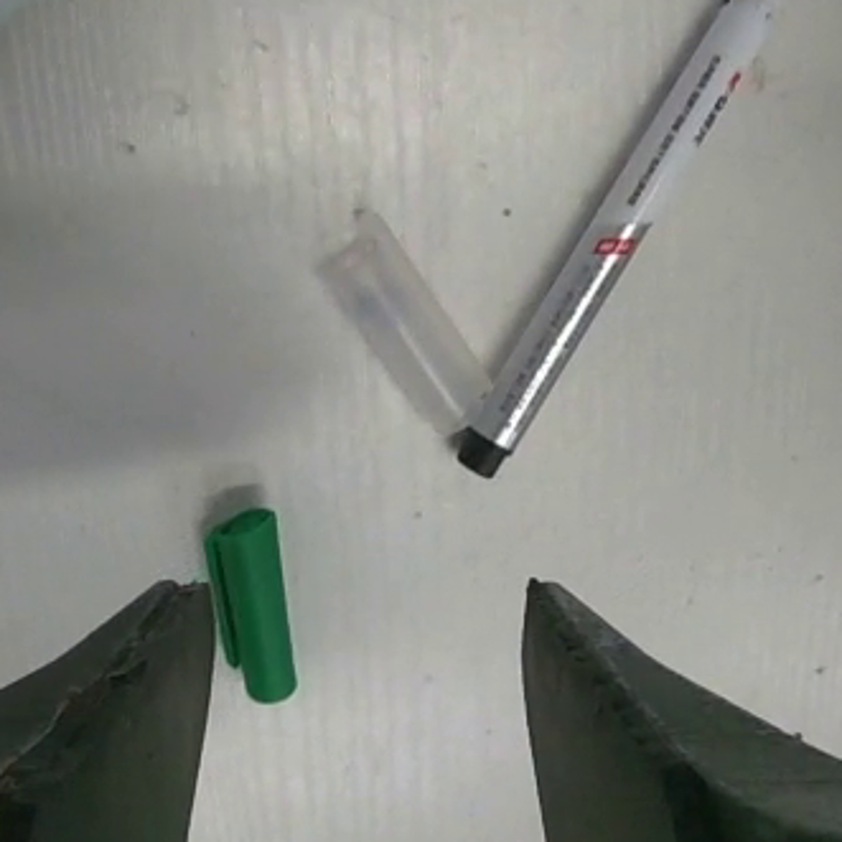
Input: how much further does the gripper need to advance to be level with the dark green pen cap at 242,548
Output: Still 32 mm.
